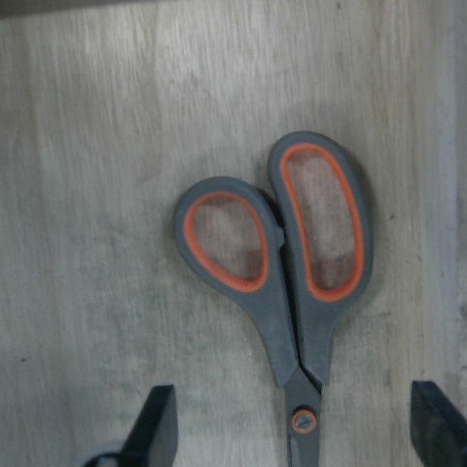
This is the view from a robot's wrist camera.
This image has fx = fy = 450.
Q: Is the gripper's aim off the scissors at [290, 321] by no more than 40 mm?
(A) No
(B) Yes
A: B
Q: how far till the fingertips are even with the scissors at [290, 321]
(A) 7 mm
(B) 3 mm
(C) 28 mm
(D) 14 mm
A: C
